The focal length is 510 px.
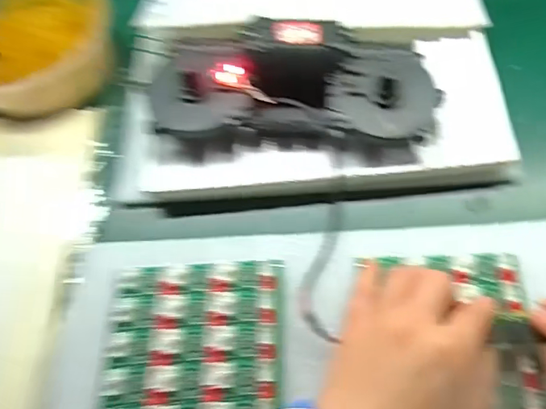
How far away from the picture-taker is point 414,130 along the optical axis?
0.357m

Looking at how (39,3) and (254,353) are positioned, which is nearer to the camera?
(254,353)

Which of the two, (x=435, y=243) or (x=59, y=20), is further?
(x=59, y=20)

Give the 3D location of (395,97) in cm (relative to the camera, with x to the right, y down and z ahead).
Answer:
(9.0, -7.9, 36.5)

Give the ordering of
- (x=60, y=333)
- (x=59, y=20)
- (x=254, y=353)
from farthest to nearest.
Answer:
(x=59, y=20) > (x=60, y=333) > (x=254, y=353)

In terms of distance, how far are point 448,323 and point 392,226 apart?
0.105 metres

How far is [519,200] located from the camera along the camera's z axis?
0.365m

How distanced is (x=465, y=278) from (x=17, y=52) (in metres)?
0.389

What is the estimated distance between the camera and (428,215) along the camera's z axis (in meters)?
0.366

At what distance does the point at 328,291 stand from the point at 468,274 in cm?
9.4

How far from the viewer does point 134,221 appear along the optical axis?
0.398 meters

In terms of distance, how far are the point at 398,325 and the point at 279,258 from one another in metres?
0.111

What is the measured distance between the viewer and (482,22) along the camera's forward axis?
41.0 centimetres

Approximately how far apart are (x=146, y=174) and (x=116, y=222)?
0.044m

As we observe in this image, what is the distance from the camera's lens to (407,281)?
0.289 meters

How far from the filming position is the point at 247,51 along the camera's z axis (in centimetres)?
38.8

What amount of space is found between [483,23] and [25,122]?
409 mm

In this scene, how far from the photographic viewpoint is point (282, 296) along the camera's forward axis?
0.342 metres

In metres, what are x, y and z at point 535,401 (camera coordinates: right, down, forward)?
(0.154, 0.116, 0.291)

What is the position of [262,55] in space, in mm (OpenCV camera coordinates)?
(-7, -113, 384)

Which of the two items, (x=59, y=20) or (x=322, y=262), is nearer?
(x=322, y=262)

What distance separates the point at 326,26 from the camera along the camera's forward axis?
0.392 metres

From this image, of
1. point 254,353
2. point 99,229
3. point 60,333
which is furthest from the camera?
point 99,229
